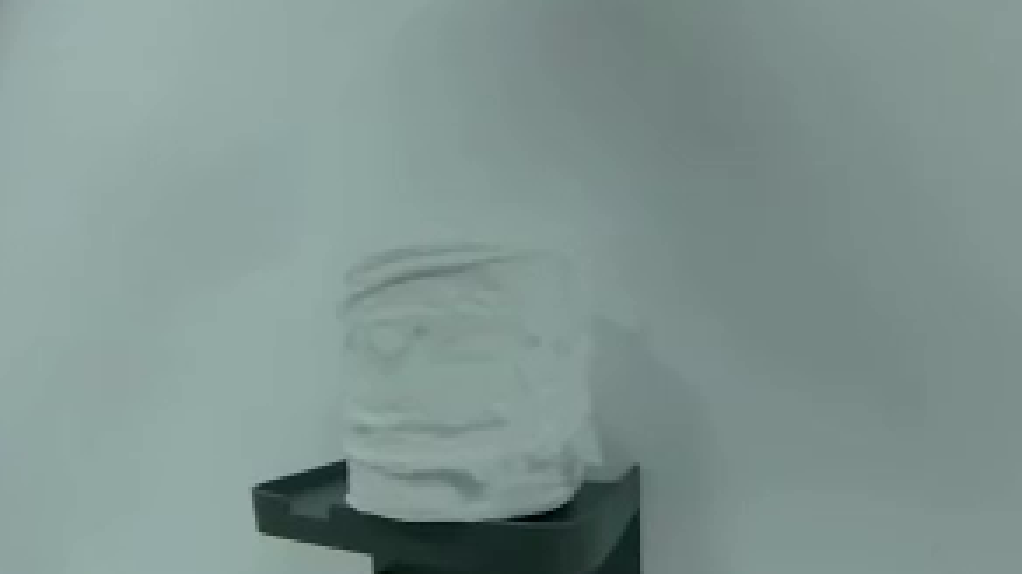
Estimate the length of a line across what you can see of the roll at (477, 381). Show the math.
Actual size: about 9.7 cm
Endpoints: (477, 243), (477, 519)
Size in the image = 519 - 243 = 276 px
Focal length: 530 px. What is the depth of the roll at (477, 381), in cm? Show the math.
Depth = focal length * actual size / size in the image = 530 * 9.7 / 276 = 18.6 cm
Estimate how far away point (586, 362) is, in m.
0.252
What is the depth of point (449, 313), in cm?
18.1
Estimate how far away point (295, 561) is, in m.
0.333
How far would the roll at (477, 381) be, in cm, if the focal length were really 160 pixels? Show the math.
Depth = focal length * actual size / size in the image = 160 * 9.7 / 276 = 5.6 cm
